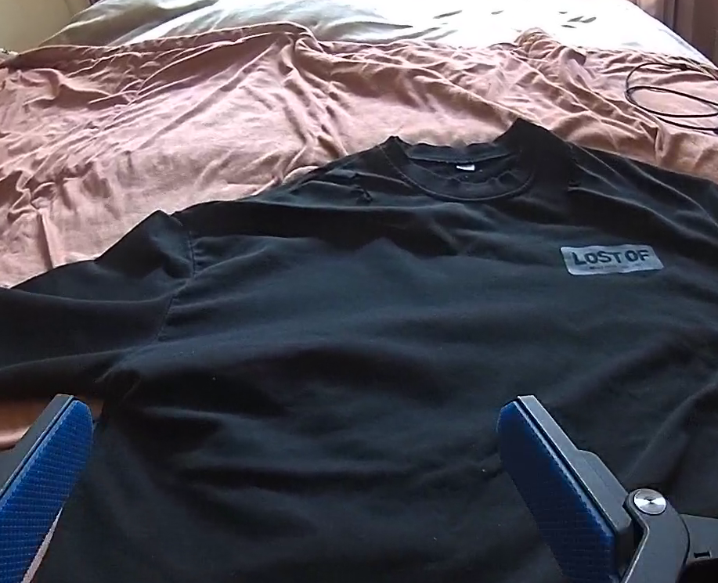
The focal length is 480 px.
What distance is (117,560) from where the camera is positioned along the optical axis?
0.223m

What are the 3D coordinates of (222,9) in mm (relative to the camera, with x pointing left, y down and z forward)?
(260, -566, 844)

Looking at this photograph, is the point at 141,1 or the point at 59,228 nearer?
the point at 59,228

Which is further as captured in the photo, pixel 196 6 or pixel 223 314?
pixel 196 6

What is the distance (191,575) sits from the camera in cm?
22.0

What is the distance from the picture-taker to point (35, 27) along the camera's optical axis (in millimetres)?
906

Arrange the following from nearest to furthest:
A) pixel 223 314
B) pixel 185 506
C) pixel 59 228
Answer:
1. pixel 185 506
2. pixel 223 314
3. pixel 59 228

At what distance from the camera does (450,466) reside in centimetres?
26.0

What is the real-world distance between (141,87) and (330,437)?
0.750m

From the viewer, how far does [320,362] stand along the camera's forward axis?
316 mm

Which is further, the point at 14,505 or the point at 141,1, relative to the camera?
the point at 141,1

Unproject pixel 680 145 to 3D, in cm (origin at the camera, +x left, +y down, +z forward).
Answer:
(-37.1, -15.6, 45.4)

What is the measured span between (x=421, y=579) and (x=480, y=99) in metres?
0.505

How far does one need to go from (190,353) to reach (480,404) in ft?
0.625

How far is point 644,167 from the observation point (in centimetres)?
43.3

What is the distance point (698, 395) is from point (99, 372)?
416mm

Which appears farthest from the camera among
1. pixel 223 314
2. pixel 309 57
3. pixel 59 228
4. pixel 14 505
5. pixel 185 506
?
pixel 309 57

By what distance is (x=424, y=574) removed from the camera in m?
0.217

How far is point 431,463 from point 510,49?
2.327 ft

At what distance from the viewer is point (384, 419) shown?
11.28 inches

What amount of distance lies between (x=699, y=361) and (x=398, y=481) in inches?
9.06

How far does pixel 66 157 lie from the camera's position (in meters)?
0.592

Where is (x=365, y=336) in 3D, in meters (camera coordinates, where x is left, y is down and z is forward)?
(-0.004, 0.030, 0.329)
